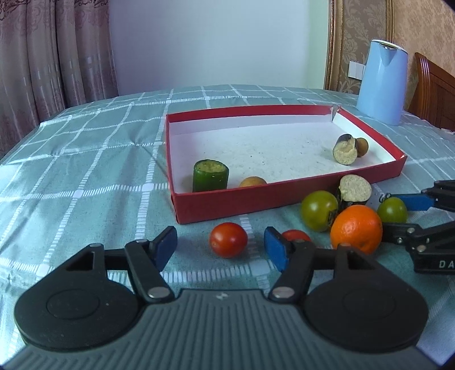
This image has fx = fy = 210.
Since the blue kettle won't move, the red box near (285, 144) must go to the right in the image to meet it.
Considering only the image's vertical axis, the way the red box near (285, 144) lies from the red tomato near (228, 239) is up.
Distance to the camera of the red tomato near (228, 239), compared with the red box near (285, 144): closer.
toward the red tomato near (228, 239), the camera-relative depth direction for the blue kettle: closer
In the photo, the blue kettle appears, relative to the red tomato near (228, 239), more to the right.
Along the image's vertical axis, the red tomato near (228, 239) is displaced from the blue kettle in this direction: down.
